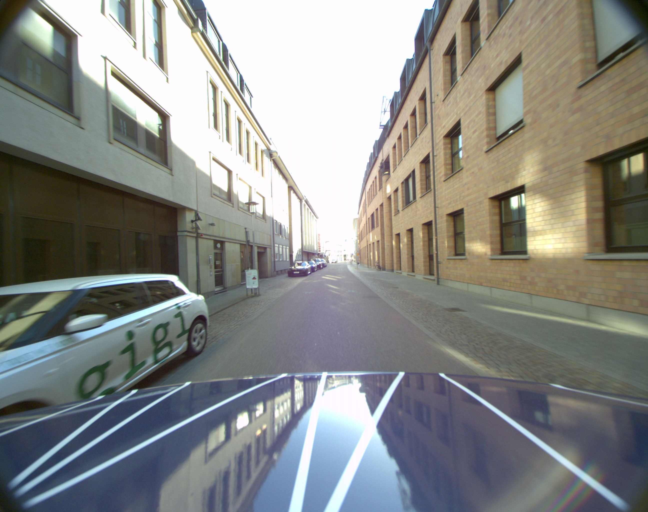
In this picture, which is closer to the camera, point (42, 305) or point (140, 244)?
point (42, 305)

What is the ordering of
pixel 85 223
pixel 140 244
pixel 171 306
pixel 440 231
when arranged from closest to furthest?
pixel 171 306 < pixel 85 223 < pixel 140 244 < pixel 440 231

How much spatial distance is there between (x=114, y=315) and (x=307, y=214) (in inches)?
1567

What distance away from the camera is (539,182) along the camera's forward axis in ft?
19.4

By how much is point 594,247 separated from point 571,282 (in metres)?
0.86

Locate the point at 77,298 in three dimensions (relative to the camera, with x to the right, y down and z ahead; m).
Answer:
(-2.68, 0.44, 2.46)

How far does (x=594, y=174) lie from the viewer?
488 centimetres

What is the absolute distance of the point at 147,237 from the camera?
7949 millimetres

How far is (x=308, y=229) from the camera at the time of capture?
45.3 metres

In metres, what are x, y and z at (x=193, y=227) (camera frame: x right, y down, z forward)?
(-5.70, -1.34, 9.85)

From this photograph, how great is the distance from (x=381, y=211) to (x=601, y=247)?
20.9 metres

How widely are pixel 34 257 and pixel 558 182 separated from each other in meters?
12.1

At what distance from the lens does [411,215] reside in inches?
615

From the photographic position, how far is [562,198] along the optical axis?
5375 mm

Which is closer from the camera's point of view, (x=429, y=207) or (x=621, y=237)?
(x=621, y=237)

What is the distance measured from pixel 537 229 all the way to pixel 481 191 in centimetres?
276

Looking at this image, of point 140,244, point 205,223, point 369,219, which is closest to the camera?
point 140,244

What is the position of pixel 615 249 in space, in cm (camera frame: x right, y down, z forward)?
(613, -19, 481)

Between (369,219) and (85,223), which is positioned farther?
(369,219)

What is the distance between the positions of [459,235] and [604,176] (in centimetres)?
553

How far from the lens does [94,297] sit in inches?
101

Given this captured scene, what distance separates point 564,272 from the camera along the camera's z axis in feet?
17.7

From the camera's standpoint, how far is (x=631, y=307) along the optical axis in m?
4.19
